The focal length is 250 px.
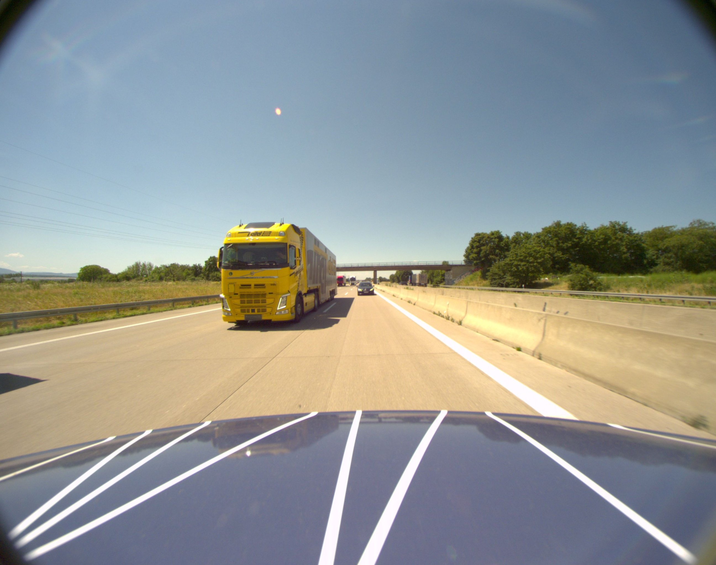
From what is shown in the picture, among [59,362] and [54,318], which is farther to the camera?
[54,318]

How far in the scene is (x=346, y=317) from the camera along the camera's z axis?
37.8 feet

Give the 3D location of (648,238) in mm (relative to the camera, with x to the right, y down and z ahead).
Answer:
(63582, -10281, 55304)

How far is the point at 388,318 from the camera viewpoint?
10637 mm

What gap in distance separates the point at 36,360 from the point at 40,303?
12.2 metres

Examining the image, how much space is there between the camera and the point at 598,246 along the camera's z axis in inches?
2055

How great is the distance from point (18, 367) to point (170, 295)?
18.9 metres

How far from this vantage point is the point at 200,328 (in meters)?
9.80

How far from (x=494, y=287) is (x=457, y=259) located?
96.1 feet

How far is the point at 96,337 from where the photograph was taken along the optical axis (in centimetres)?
862

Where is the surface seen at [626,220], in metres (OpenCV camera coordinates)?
(57.44, -13.89, 53.98)

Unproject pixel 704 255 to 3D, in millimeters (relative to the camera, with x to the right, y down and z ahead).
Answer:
(69351, -6036, 50583)

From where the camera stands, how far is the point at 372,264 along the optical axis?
260ft

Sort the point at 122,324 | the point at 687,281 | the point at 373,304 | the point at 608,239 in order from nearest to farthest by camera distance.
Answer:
1. the point at 122,324
2. the point at 373,304
3. the point at 687,281
4. the point at 608,239

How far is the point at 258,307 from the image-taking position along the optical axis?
8657 millimetres

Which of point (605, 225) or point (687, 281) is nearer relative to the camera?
point (687, 281)

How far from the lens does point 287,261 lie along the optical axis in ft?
28.5

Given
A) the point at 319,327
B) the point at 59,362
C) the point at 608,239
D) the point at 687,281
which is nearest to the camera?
the point at 59,362

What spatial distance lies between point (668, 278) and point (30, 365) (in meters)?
48.4

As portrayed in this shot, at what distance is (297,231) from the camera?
10.5 meters

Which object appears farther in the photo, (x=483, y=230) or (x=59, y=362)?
(x=483, y=230)

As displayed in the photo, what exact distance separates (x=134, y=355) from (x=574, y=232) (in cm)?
7405

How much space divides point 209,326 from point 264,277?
3.88m
